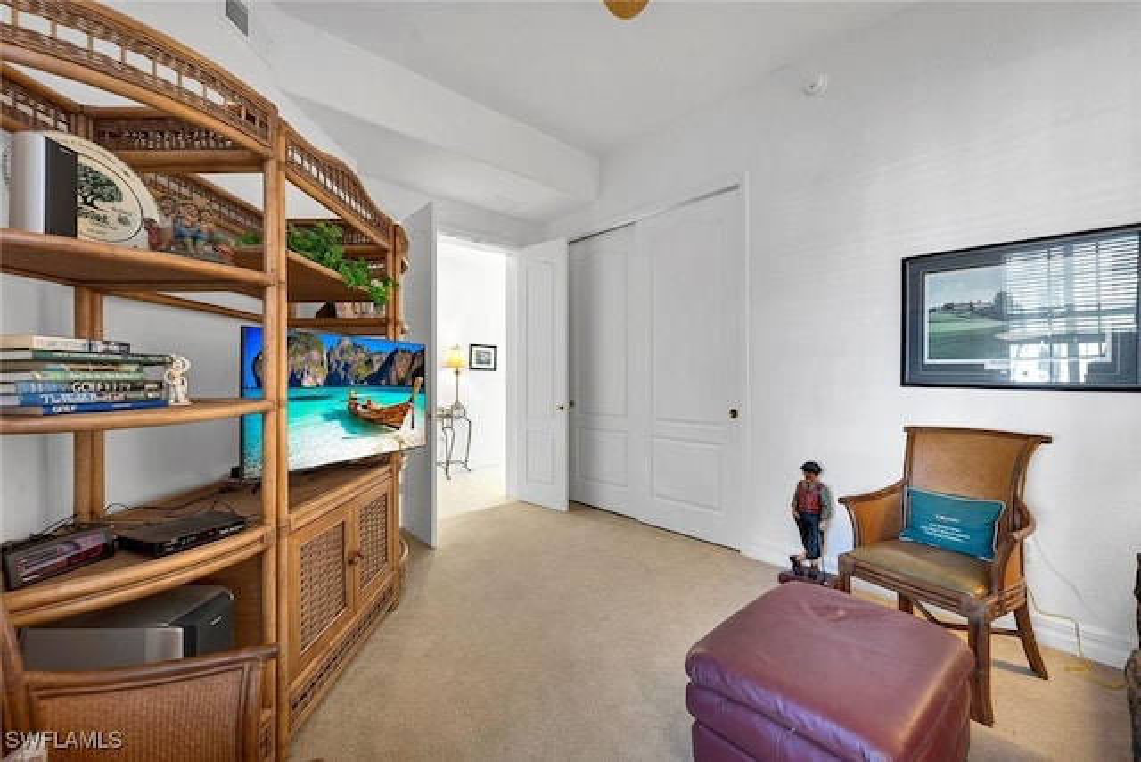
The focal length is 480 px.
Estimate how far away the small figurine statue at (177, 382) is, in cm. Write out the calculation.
Endpoints: (177, 354), (177, 405)
True span ≈ 14.0 cm
Apparent span = 405 - 354 = 51 px
Depth = focal length · true span / apparent span = 480 · 14.0 / 51 = 131.8 cm
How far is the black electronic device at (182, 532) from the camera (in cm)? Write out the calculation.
Endpoints: (118, 546), (249, 522)
True span ≈ 36.6 cm
Apparent span = √((249 - 118)² + (546 - 522)²) = 133 px
Depth = focal length · true span / apparent span = 480 · 36.6 / 133 = 132.1 cm
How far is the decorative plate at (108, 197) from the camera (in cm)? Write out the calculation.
Endpoints: (42, 132), (149, 248)
True span ≈ 39.0 cm
Apparent span = √((149 - 42)² + (248 - 132)²) = 158 px
Depth = focal length · true span / apparent span = 480 · 39.0 / 158 = 118.5 cm
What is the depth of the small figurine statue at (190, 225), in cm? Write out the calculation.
Endpoints: (188, 202), (190, 255)
True span ≈ 16.6 cm
Apparent span = √((190 - 188)² + (255 - 202)²) = 53 px
Depth = focal length · true span / apparent span = 480 · 16.6 / 53 = 150.3 cm
